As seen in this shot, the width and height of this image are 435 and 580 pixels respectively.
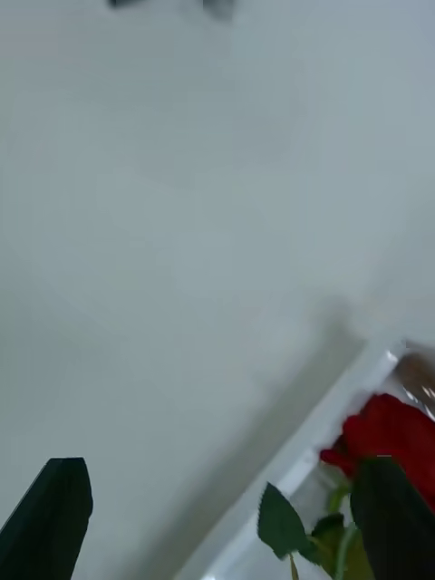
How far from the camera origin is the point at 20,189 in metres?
0.249

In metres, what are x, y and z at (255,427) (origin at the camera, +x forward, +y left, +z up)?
(0.271, -0.032, -0.104)

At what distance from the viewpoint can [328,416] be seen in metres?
0.267

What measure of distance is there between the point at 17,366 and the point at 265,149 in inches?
9.42

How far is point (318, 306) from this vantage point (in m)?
0.272

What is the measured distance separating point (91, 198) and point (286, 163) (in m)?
0.146

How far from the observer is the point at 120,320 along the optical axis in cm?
25.9

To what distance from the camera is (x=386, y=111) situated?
27.1 centimetres

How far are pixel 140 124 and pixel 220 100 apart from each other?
61mm

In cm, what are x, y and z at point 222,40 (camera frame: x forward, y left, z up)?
(25.8, -0.7, 18.4)

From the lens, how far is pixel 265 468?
0.876 ft

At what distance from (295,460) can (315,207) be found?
191 mm

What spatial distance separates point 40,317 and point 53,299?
1.6 cm

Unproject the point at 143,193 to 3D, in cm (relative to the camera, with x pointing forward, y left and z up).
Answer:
(25.7, 5.0, 7.1)

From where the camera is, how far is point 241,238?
10.42 inches

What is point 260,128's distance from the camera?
0.263m

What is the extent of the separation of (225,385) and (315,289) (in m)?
0.100

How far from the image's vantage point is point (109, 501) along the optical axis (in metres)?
0.262
